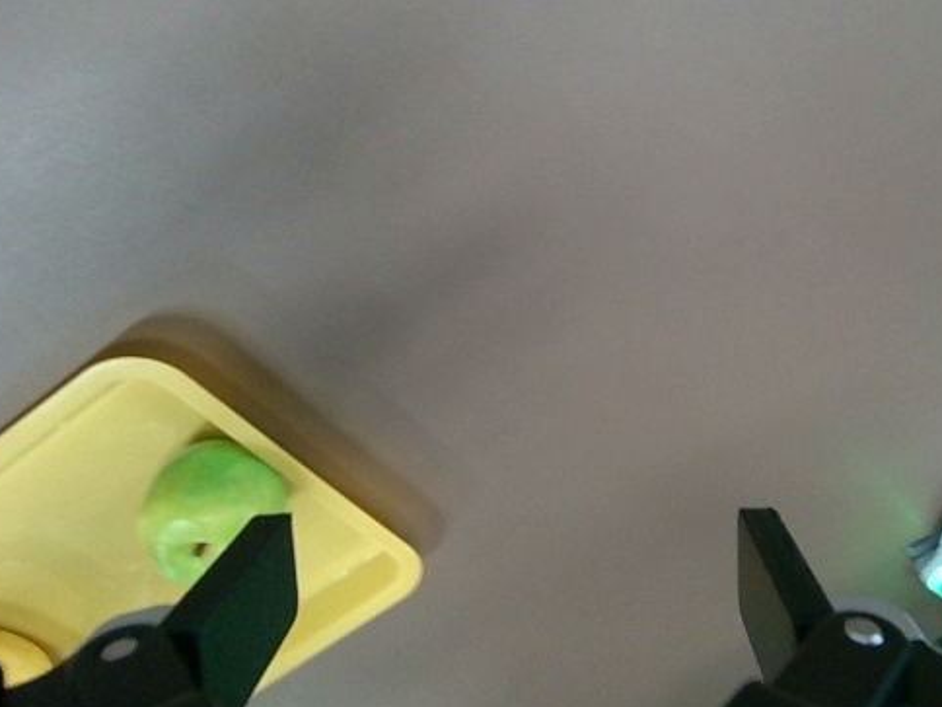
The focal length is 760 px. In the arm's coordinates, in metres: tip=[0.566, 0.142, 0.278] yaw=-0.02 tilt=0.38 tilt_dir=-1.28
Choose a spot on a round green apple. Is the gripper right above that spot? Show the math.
Round green apple: at (205, 495)
Going straight down, the gripper lands at: (478, 124)
Error right in the image ≈ -0.167 m
Error up in the image ≈ -0.187 m
Image right, in the arm's axes = (cos(yaw), sin(yaw)) = (cos(-0.02), sin(-0.02)) = (1.000, -0.020)
Image up, in the arm's axes = (-sin(yaw), cos(yaw)) = (0.020, 1.000)
Move = error right × image right + error up × image up = -0.167 × (1.000, -0.020) + (-0.187) × (0.020, 1.000) = (-0.171, -0.184) m
New position = tip + move = (0.566, 0.142) + (-0.171, -0.184) = (0.395, -0.042) m
Distance to move = √((-0.171)² + (-0.184)²) = 0.251 m
Lined up (within 0.02 m)? 0.251 ≥ 0.02, so no
